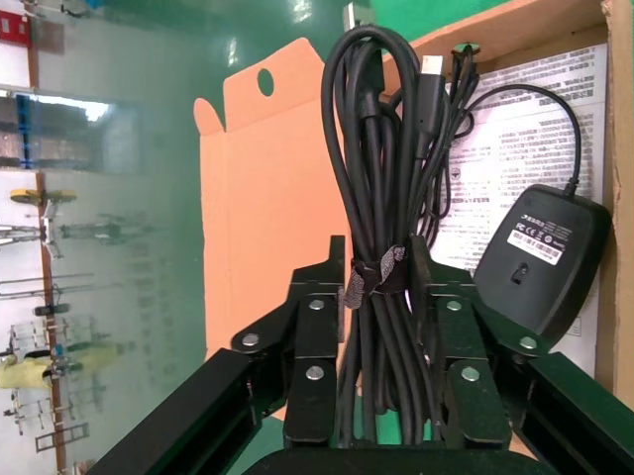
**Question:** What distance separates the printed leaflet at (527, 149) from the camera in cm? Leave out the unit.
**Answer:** 24.3

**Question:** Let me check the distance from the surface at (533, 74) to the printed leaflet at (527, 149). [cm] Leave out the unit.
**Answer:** 4.2

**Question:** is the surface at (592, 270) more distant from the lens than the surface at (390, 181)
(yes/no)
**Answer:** Yes

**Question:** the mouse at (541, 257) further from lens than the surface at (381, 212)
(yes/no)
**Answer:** Yes

